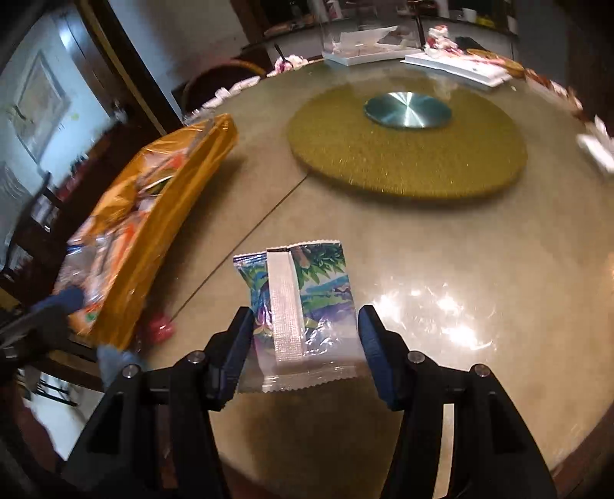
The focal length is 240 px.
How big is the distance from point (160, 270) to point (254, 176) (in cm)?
16.6

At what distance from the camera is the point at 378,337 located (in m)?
0.089

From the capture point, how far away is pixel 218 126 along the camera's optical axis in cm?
24.5

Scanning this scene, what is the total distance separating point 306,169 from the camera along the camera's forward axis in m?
0.261

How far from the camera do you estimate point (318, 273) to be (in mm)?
127

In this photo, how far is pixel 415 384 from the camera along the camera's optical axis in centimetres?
6.2

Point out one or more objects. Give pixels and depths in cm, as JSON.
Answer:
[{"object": "gold turntable", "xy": [406, 161], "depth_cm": 19.7}]

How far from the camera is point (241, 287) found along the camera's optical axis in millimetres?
201

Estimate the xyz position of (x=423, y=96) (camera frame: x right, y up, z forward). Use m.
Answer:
(0.169, 0.223, 0.249)

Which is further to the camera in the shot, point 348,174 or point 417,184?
point 348,174

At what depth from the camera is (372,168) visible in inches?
8.03

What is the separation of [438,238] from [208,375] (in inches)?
7.19

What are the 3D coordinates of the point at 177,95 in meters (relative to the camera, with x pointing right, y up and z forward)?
(-0.970, 1.200, 1.299)

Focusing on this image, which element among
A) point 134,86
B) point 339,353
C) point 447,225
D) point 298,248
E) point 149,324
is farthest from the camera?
point 134,86

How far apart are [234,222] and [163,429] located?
0.214 m

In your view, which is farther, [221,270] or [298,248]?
[221,270]

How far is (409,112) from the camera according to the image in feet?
0.772

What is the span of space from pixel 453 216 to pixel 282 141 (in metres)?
0.249
